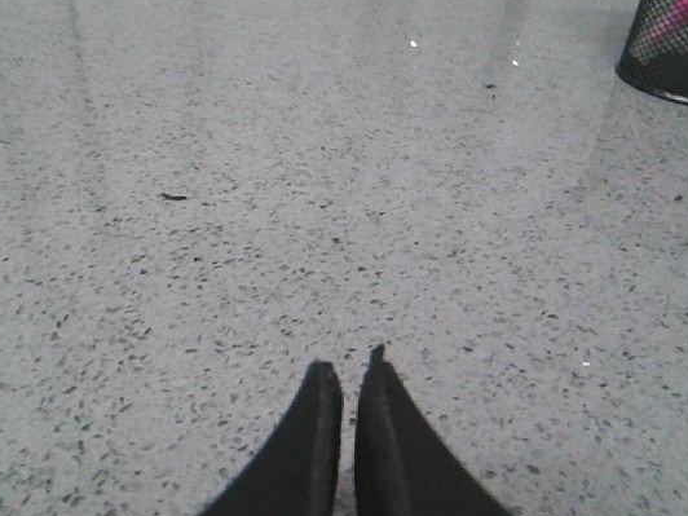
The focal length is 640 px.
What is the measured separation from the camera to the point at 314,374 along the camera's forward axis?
4.20 inches

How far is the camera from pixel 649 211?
255 mm

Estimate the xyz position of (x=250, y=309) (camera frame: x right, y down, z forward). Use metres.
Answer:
(-0.029, 0.016, 0.199)

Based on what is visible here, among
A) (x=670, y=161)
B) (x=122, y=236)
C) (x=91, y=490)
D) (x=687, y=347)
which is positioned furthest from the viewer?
(x=670, y=161)

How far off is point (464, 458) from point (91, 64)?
0.971 ft

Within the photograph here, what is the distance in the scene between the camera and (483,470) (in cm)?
15.8

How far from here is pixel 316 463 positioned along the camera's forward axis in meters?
0.081

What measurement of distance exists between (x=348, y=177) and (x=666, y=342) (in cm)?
13.2

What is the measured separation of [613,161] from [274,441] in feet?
0.822

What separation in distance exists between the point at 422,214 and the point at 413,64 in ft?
0.530

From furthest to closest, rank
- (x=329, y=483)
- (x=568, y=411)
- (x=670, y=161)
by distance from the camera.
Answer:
(x=670, y=161)
(x=568, y=411)
(x=329, y=483)

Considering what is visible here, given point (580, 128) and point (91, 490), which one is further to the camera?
point (580, 128)

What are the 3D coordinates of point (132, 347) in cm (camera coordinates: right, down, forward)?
(-6.0, 2.5, 18.4)

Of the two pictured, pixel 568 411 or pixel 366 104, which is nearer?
pixel 568 411

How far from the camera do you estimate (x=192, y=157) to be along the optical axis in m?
0.272

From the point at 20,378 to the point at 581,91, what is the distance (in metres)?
0.306

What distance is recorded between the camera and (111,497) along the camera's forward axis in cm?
14.8

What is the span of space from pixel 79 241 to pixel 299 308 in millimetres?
83

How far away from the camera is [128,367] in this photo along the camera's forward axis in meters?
0.178

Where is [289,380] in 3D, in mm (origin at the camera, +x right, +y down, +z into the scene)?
(-15, 34, 177)

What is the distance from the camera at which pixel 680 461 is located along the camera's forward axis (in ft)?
0.534

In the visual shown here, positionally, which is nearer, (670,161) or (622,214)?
(622,214)

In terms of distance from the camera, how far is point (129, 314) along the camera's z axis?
0.194m
